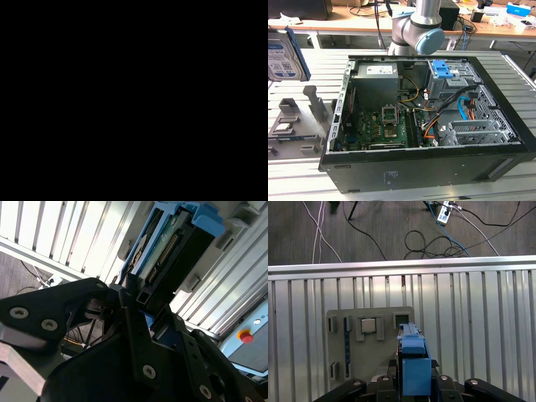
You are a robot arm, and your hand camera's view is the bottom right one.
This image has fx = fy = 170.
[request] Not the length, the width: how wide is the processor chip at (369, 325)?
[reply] 3.2 cm.
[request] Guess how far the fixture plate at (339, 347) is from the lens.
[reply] 39.3 cm.
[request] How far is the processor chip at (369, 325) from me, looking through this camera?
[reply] 38.8 cm.
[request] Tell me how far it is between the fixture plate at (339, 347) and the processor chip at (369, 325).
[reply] 8.9 cm.
